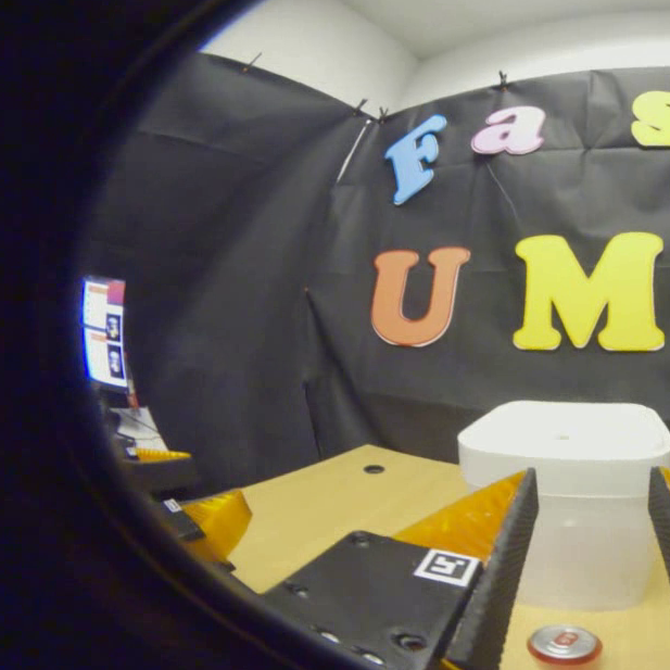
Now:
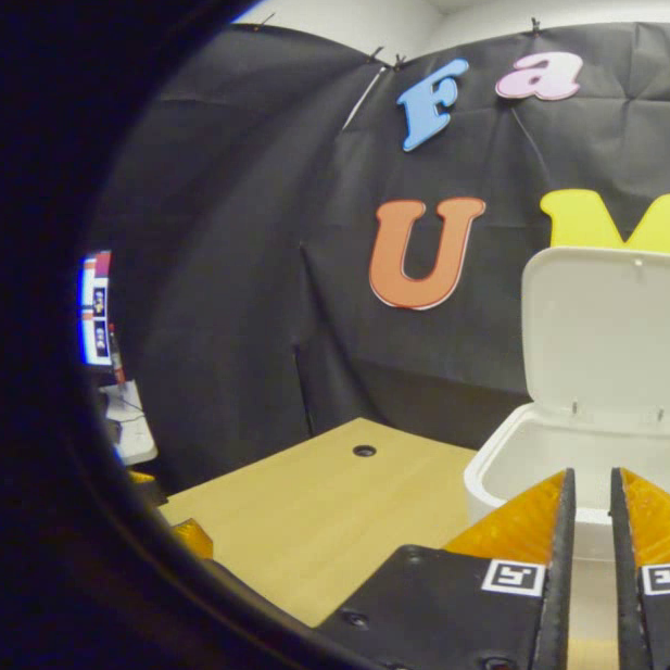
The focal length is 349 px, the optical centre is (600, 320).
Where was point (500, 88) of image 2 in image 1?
[475, 144]
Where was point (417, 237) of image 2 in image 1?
[412, 283]
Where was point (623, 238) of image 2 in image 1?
[587, 275]
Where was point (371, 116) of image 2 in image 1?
[362, 170]
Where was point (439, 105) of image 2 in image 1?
[423, 161]
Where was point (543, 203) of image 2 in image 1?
[518, 249]
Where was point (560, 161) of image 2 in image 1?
[530, 210]
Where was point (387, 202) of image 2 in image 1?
[383, 252]
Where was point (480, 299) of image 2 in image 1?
[470, 335]
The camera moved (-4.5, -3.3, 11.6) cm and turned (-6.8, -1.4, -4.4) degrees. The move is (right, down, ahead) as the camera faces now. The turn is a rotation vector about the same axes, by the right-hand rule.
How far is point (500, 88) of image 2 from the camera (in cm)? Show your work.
Same point in image 1: (475, 144)
Lens distortion: too large to triangulate
Depth ≈ 70.6 cm
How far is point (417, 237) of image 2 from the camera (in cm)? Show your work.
Same point in image 1: (412, 283)
Lens distortion: too large to triangulate
Depth ≈ 73.2 cm
